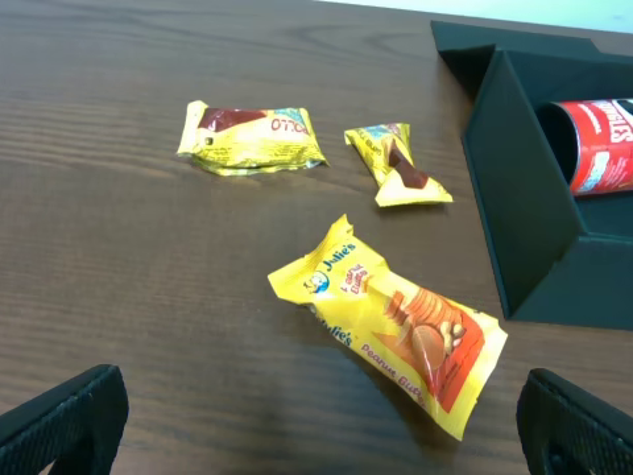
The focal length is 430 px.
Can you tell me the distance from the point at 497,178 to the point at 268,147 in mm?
161

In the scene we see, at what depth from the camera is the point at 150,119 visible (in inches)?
13.96

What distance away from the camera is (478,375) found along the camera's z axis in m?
0.205

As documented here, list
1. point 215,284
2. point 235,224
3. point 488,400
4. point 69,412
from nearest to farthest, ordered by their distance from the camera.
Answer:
point 69,412, point 488,400, point 215,284, point 235,224

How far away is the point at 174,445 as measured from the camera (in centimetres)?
19.7

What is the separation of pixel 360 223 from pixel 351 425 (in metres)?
0.134

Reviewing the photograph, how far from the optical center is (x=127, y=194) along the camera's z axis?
29.8 centimetres

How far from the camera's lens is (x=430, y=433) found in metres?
0.208

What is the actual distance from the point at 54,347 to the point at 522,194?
10.74 inches

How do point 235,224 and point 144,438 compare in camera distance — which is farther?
point 235,224

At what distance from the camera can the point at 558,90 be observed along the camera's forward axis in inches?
12.71

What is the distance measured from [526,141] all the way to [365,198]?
0.110 metres

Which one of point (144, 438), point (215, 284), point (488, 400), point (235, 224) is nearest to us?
point (144, 438)

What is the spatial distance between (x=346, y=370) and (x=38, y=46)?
1.417 feet

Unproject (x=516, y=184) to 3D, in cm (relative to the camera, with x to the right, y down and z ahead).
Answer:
(12.3, -3.3, 26.2)

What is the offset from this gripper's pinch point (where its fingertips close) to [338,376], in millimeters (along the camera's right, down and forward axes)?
(12, 39, 128)

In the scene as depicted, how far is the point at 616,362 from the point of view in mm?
239

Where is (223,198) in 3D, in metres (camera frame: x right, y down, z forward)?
(-0.065, -0.027, 0.301)

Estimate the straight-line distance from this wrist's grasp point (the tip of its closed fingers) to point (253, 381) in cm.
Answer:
13.3

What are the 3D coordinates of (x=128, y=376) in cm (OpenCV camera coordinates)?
(-9.5, 7.0, 21.6)

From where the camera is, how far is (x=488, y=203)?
11.84 inches

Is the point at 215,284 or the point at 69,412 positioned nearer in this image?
the point at 69,412

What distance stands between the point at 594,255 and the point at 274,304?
6.51 inches

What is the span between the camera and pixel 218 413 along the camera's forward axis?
0.679ft

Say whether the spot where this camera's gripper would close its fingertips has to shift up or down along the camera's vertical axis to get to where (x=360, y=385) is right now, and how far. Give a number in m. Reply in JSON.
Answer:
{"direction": "down", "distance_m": 0.043}

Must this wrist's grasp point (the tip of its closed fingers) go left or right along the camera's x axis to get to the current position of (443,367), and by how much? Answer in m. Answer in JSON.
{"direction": "right", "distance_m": 0.061}

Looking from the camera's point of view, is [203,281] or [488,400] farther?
[203,281]
